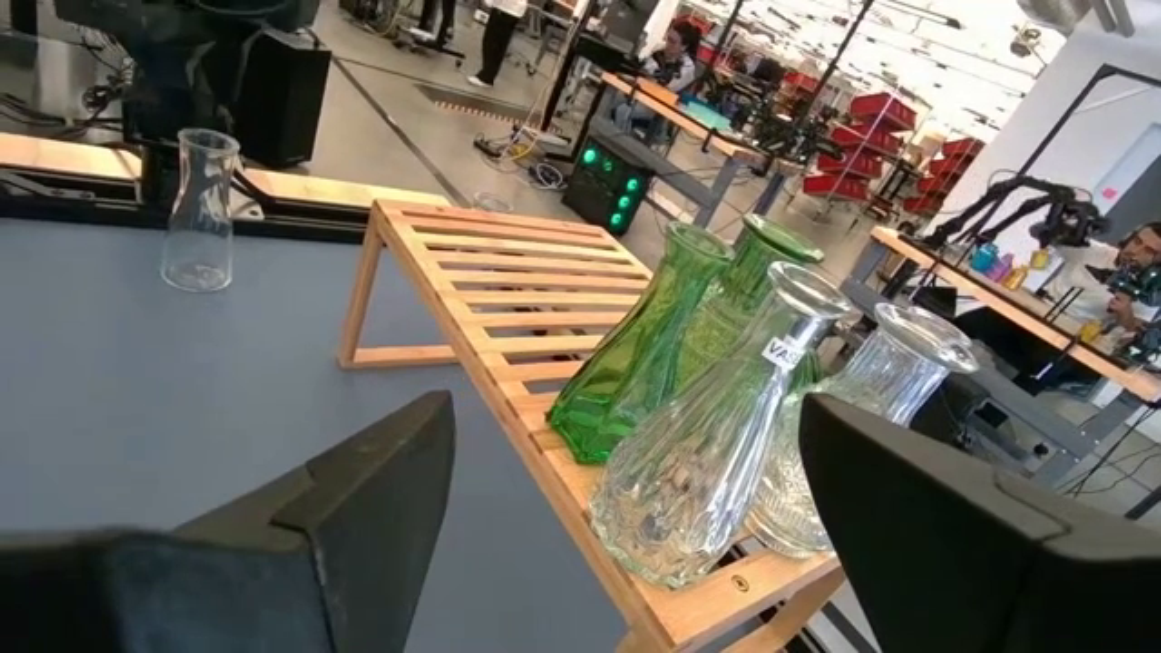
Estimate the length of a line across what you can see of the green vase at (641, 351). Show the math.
Physical size ≈ 13.6 cm
Edge pixels: (575, 456), (715, 237)
Size in the image = √((715 - 575)² + (456 - 237)²) = 260 px
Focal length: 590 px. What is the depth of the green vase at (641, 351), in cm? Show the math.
Distance from the camera = focal length × physical size / size in the image = 590 × 13.6 / 260 = 30.9 cm
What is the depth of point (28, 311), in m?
0.46
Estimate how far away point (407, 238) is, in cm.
44.6
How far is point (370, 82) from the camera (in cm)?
424.1
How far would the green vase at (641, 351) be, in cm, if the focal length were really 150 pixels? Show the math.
Distance from the camera = focal length × physical size / size in the image = 150 × 13.6 / 260 = 7.8 cm
